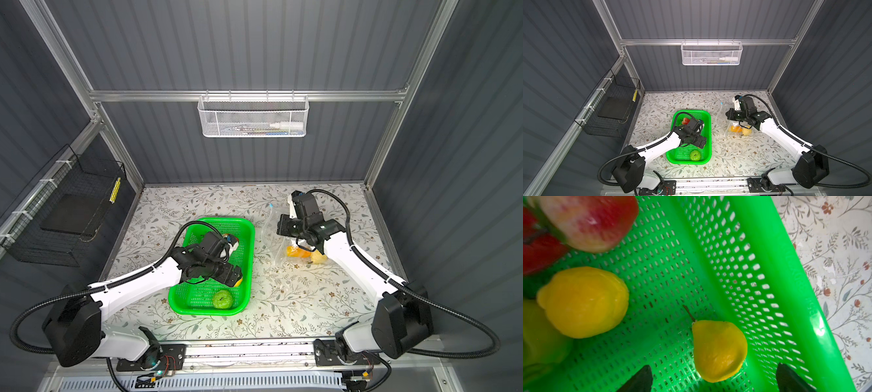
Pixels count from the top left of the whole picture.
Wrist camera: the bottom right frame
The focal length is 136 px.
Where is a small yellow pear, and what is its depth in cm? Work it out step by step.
Location: (719, 351)
Opposite edges: (693, 345), (744, 335)
Apparent size = sqrt((744 - 693)**2 + (345 - 335)**2) = 52 px
Real size ~ 4.8 cm
Distance from the camera = focal length * real size / apparent size = 136 * 4.8 / 52 = 12.6 cm
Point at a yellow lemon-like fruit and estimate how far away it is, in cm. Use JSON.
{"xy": [584, 301], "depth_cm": 10.0}
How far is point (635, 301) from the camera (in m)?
0.153
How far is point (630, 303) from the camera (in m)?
0.151
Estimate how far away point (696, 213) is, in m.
0.132
